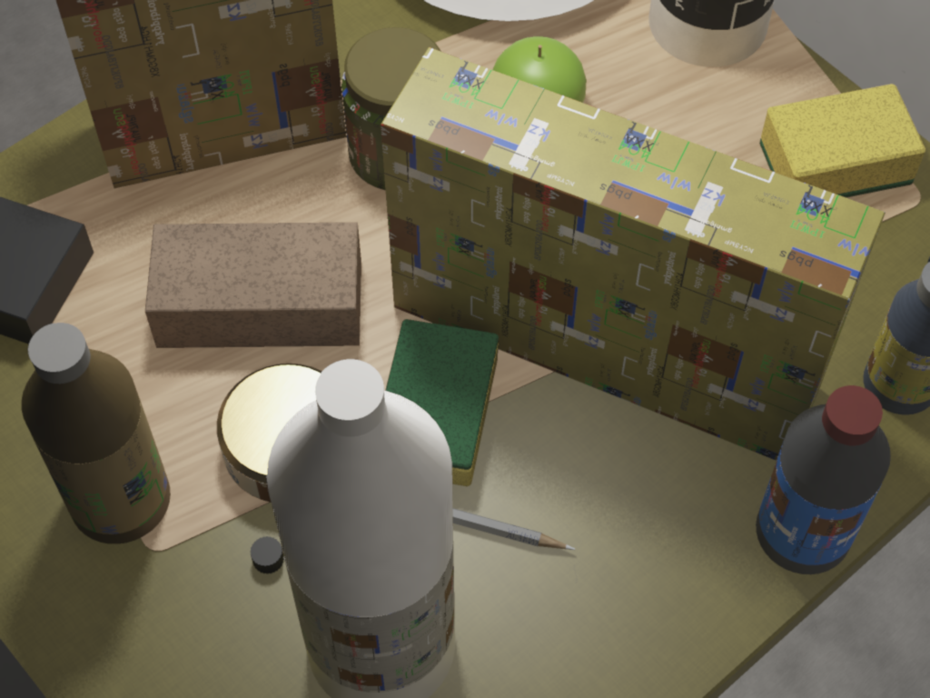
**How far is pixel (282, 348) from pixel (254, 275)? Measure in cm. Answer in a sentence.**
I'd say 5.6 cm.

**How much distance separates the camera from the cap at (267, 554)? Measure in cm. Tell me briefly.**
About 101.0 cm from the camera.

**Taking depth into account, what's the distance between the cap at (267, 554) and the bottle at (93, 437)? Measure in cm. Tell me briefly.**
About 14.8 cm apart.

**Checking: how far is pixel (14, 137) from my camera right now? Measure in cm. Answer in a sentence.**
I'd estimate 210.2 cm.

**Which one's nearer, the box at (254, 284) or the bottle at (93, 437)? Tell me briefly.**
The bottle, by the look of it.

